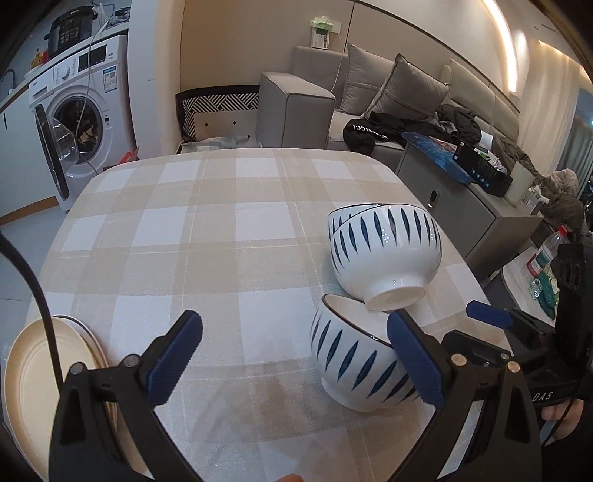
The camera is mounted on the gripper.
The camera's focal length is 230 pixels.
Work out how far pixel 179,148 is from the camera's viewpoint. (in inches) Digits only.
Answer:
46.3
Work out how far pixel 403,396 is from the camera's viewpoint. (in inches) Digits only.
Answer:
4.2
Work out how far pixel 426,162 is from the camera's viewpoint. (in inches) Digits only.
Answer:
23.8
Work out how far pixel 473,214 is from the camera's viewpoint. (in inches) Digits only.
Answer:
18.3
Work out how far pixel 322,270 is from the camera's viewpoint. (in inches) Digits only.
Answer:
10.4
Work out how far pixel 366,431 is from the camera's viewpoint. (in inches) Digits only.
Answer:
5.7
